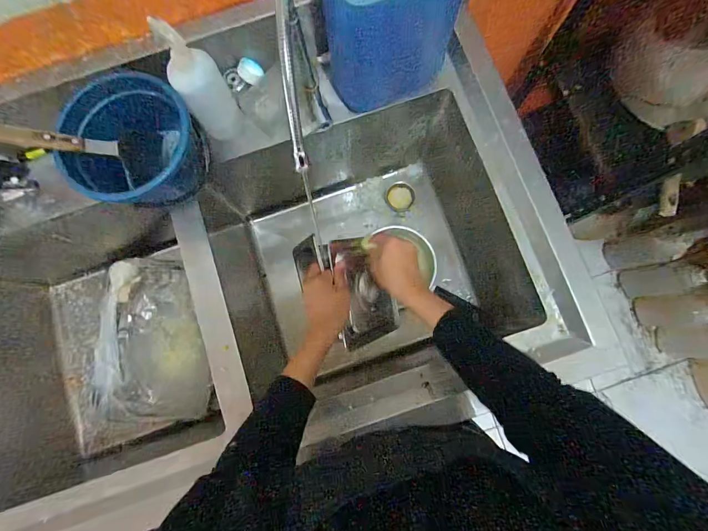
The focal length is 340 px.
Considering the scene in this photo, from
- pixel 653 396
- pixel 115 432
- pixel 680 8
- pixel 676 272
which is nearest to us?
pixel 680 8

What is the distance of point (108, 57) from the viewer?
539 millimetres

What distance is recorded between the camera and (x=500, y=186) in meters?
0.59

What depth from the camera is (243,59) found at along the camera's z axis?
584mm

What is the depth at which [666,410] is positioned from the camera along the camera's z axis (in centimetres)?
125.7

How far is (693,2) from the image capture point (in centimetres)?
39.8

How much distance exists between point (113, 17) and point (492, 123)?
24.21 inches

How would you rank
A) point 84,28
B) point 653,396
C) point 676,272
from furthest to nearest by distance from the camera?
point 653,396 > point 676,272 > point 84,28

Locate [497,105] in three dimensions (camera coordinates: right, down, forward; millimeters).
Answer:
(246, -273, 586)

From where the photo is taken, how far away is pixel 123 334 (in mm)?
841

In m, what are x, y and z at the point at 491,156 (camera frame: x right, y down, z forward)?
(0.239, -0.190, 0.597)

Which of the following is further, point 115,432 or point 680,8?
point 115,432

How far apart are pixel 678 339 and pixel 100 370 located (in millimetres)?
1832

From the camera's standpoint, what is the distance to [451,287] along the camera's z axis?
0.88 metres

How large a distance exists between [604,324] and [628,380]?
8.76 inches

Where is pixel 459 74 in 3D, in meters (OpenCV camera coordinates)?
(0.186, -0.336, 0.606)

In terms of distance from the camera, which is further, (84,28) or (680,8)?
(84,28)

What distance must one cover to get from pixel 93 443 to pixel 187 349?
0.27 m

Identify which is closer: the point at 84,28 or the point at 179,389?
the point at 84,28

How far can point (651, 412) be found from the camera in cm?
129.0

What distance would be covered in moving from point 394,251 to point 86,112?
0.49 m

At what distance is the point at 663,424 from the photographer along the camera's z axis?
1.28 m

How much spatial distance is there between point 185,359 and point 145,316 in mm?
146
